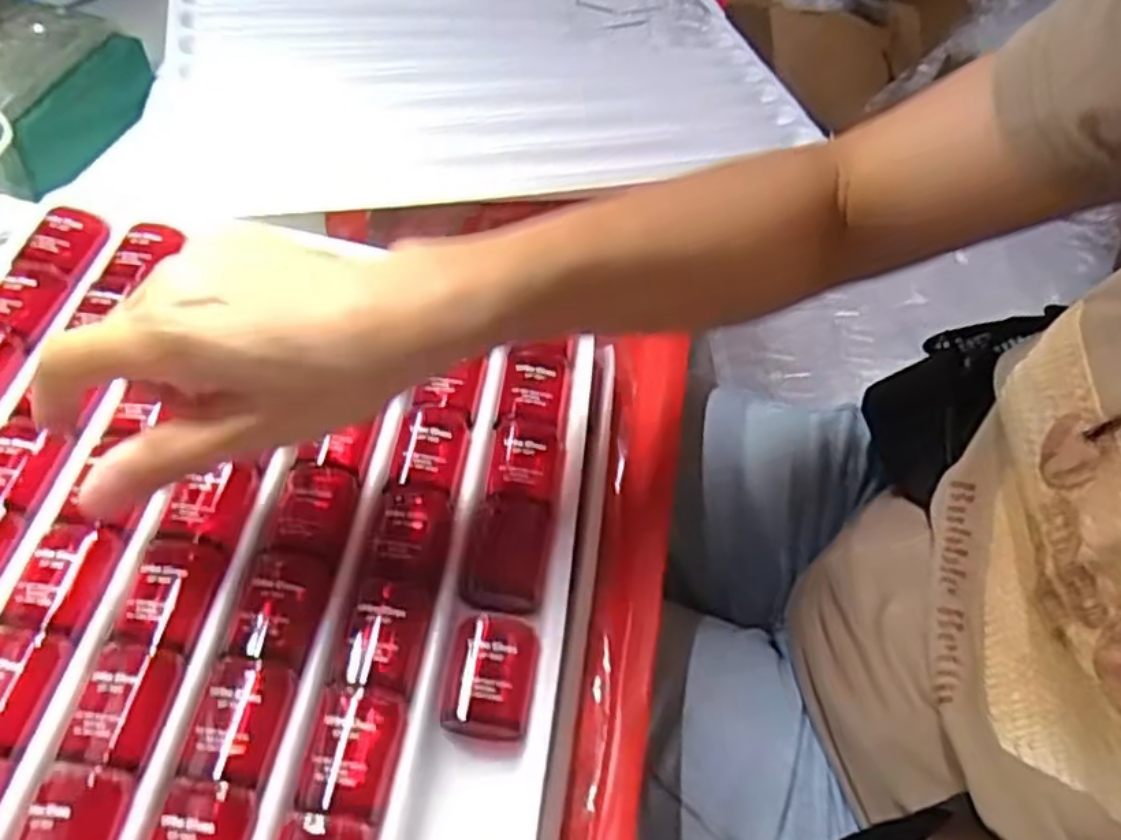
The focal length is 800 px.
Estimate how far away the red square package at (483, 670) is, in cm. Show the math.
Endpoints: (501, 615), (481, 741)
Actual span ≈ 4.8 cm
Span in pixels = sqrt((501 - 481)^2 + (741 - 615)^2) = 128 px
Depth = focal length * actual span / span in pixels = 800 * 4.8 / 128 = 30.0 cm
